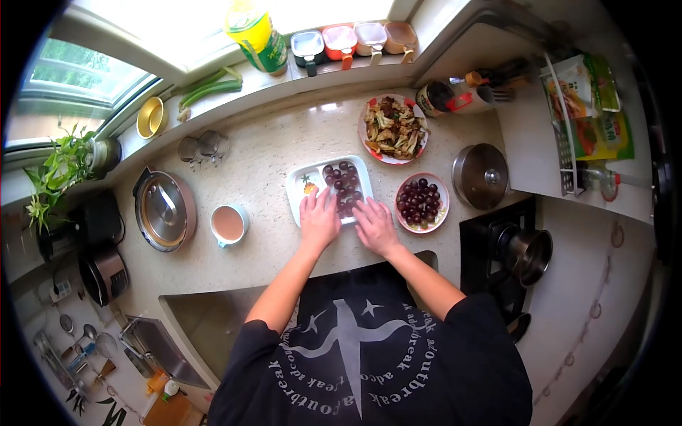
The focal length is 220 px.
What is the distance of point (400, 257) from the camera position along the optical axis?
1.709ft

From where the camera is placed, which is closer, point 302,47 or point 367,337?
point 367,337

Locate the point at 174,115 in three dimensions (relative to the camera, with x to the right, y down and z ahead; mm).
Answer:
(-447, -259, 447)

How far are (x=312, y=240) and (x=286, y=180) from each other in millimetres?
200

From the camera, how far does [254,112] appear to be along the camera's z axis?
0.545 m

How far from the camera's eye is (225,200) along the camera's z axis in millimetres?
634

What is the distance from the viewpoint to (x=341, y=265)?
2.181 feet

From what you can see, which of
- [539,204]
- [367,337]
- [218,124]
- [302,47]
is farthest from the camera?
[539,204]

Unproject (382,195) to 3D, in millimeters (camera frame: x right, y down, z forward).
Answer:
(142, -37, 642)

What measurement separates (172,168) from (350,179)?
62.3 centimetres

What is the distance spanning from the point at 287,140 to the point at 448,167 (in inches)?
20.06

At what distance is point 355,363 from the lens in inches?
9.60

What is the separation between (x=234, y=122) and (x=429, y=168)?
60.7cm

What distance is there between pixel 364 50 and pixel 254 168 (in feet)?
1.463

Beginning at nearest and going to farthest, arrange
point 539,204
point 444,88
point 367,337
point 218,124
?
point 367,337 < point 444,88 < point 218,124 < point 539,204

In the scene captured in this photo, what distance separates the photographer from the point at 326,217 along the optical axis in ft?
1.739

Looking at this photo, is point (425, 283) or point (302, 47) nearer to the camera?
point (302, 47)

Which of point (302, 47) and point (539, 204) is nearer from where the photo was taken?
point (302, 47)

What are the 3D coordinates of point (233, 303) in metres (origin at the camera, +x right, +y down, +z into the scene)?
(-0.844, 0.793, 1.561)

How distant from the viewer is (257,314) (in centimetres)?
36.7

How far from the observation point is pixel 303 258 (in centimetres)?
48.2

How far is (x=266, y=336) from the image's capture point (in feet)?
1.081

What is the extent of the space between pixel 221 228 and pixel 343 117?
1.589ft
